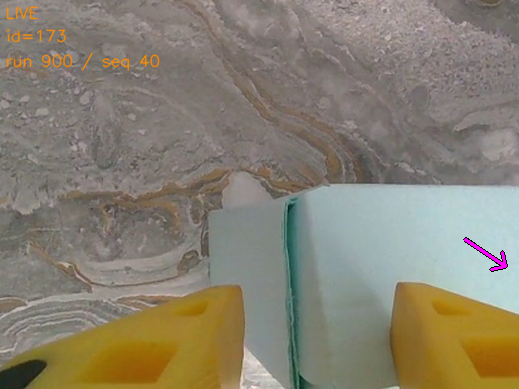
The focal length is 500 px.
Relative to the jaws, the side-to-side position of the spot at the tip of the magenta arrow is 4.3 centimeters right.
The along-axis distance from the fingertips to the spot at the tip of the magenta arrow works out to 1.9 centimeters.
